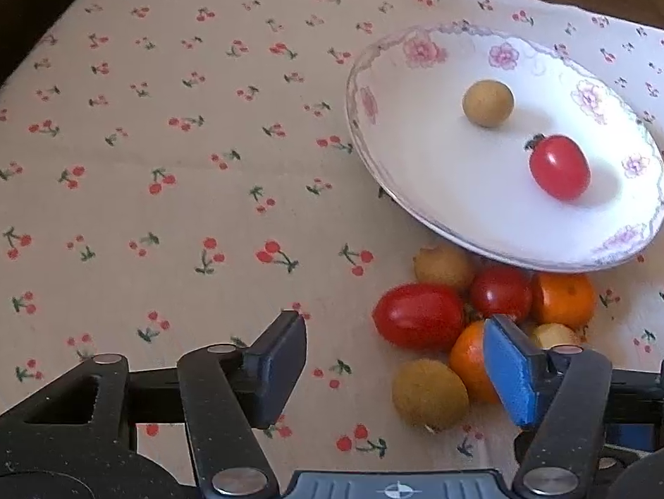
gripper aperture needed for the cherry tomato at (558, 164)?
roughly 3.9 cm
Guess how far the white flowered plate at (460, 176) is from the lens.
roughly 27.7 cm
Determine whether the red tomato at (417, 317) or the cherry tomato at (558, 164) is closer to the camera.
the red tomato
